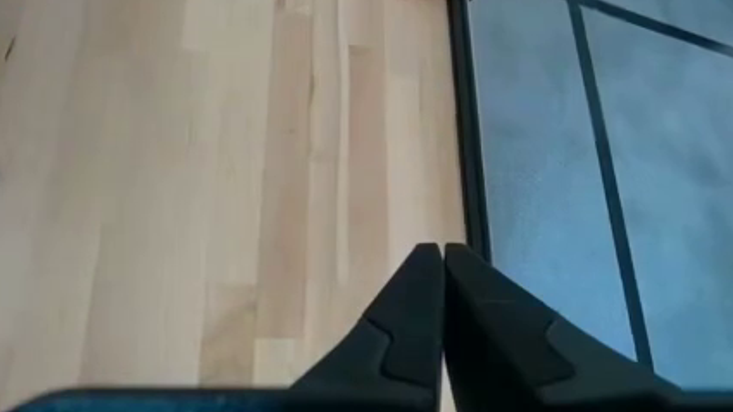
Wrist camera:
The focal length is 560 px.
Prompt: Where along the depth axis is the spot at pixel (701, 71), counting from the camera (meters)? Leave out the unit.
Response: 2.572

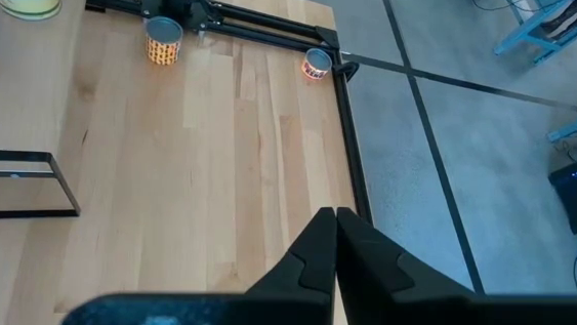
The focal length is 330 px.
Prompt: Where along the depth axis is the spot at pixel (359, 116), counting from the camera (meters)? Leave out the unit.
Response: 2.000

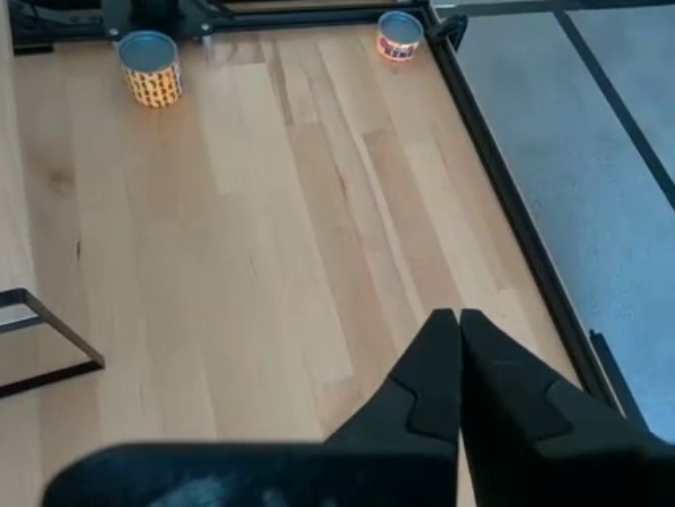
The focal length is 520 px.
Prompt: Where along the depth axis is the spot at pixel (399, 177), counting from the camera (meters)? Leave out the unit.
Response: 0.645

